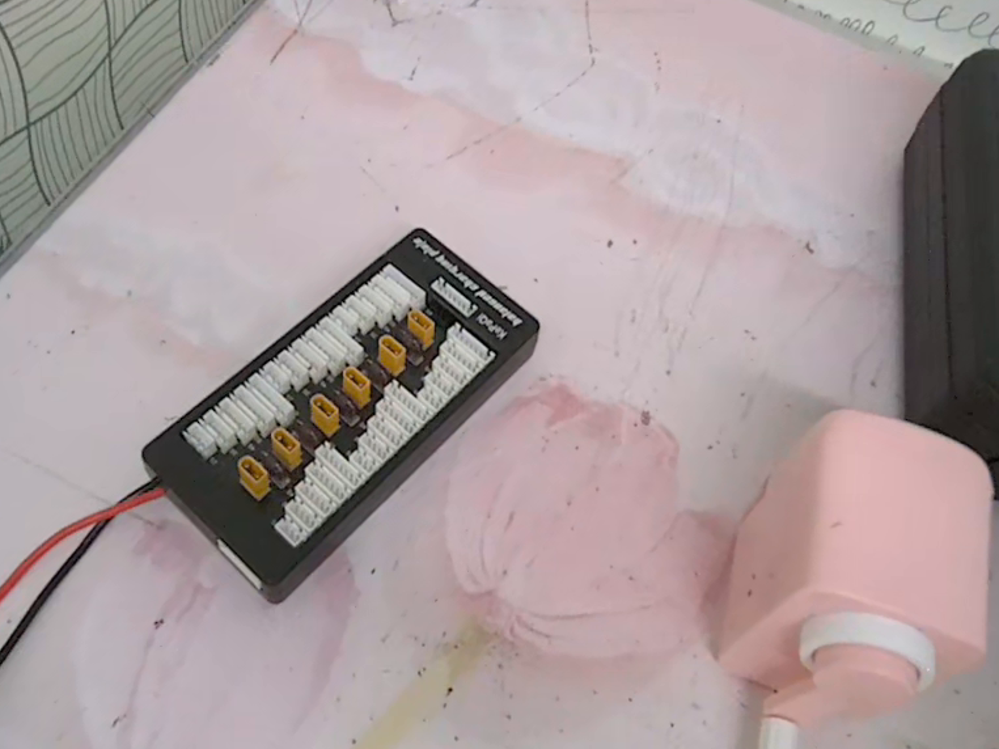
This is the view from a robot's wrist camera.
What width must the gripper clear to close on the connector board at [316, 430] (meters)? Approx. 0.07 m
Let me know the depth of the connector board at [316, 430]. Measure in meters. Approx. 0.31 m
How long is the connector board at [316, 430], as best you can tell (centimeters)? Approx. 14 cm
